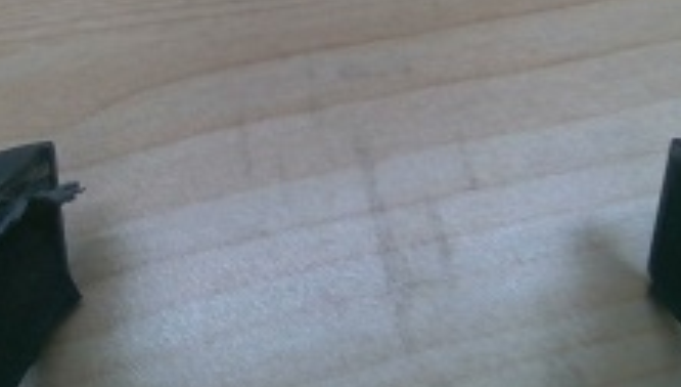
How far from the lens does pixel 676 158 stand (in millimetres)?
86

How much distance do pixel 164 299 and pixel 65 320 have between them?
0.048 ft

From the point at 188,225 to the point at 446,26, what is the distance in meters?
0.057

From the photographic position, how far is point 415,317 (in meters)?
0.100

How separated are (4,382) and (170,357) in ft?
0.083

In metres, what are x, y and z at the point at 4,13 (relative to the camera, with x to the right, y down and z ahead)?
(-0.061, -0.032, 0.112)

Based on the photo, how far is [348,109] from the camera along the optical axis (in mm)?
111

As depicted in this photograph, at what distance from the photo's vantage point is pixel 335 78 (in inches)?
4.44

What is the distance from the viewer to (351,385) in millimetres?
96

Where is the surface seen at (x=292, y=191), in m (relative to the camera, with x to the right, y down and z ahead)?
(-0.008, 0.000, 0.105)

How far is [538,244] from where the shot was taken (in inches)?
4.14

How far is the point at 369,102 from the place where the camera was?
4.38 inches

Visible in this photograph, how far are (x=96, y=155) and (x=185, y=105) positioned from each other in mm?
16

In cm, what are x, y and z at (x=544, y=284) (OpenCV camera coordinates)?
(3.0, 1.3, 10.3)

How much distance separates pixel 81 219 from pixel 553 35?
8.6cm

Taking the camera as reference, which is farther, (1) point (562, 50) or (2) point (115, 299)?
(1) point (562, 50)

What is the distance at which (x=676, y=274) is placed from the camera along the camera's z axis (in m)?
0.089

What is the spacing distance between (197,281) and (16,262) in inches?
1.19

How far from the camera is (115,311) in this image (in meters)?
0.096
